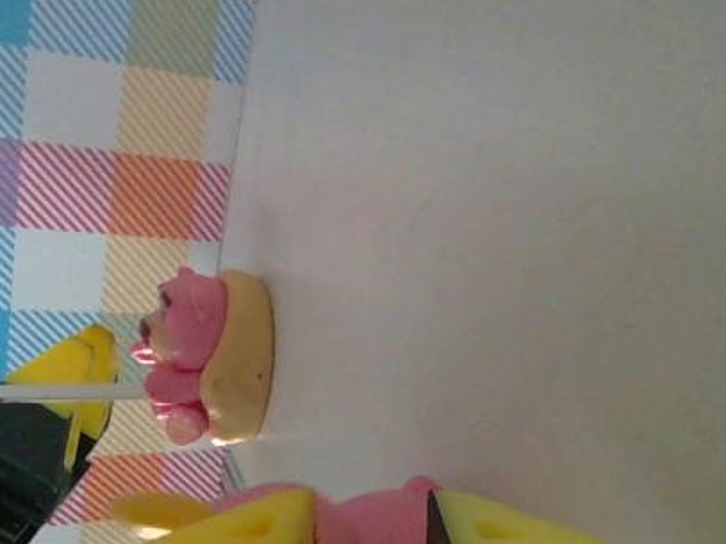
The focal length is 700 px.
The 3D distance between the spot at x=710, y=430 and the spot at x=653, y=225 comes to one inch.
Measured from the camera, the spot at x=684, y=131 is four inches away.
In the comparison between the spot at x=407, y=407 and the spot at x=193, y=321, the closer to the camera is the spot at x=407, y=407.
The spot at x=653, y=225 sits four inches from the camera.
The real-world distance between the spot at x=684, y=131 and the spot at x=407, y=407 is approximately three inches.
The z-distance from the camera to the spot at x=77, y=75 is twenty-seven inches.
